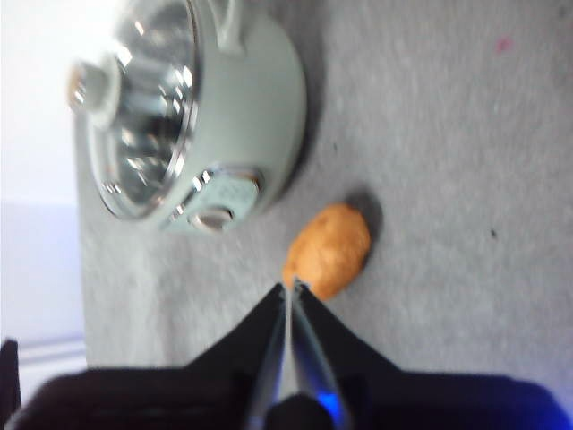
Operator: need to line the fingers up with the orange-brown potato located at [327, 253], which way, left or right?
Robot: right
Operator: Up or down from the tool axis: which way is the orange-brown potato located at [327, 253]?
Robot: down
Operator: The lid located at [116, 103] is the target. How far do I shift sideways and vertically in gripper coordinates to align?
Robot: left: 15.5 centimeters and up: 3.4 centimeters
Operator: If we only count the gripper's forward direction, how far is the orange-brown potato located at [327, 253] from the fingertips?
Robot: 17.9 centimeters
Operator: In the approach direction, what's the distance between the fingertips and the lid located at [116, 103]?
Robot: 25.3 centimeters
